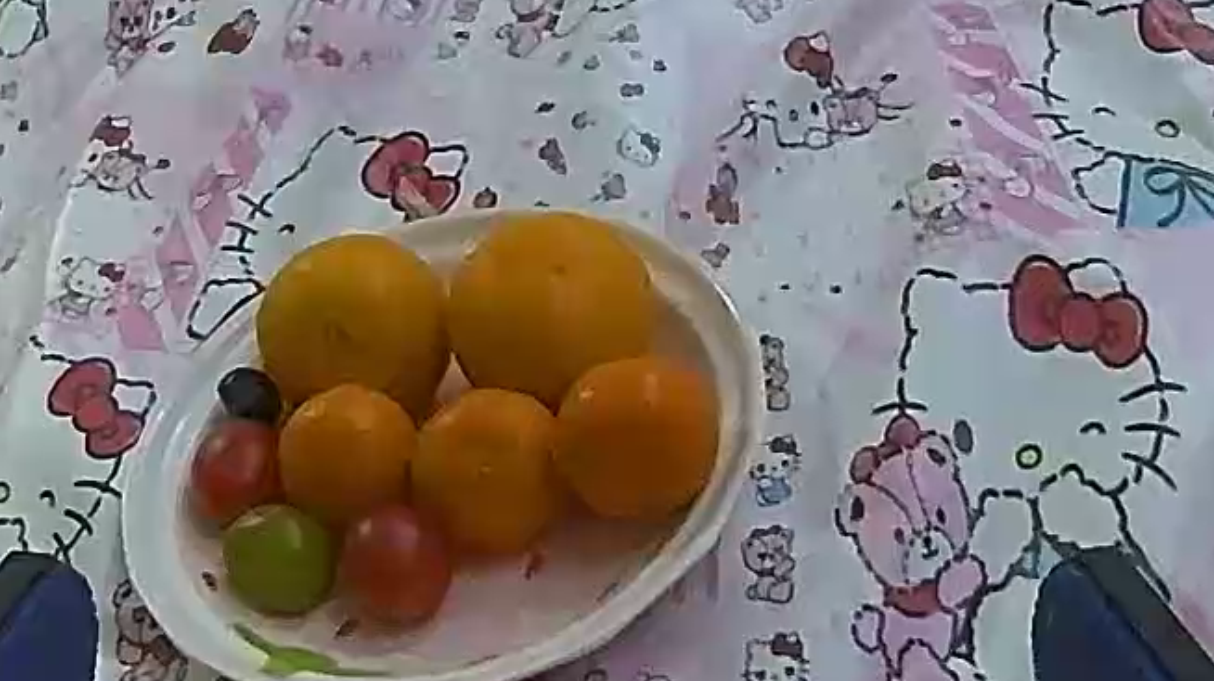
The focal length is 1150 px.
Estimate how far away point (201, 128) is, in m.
0.506
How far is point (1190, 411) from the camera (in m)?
0.271
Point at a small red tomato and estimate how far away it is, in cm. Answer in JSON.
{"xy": [398, 563], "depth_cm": 29.9}
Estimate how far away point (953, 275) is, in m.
0.331
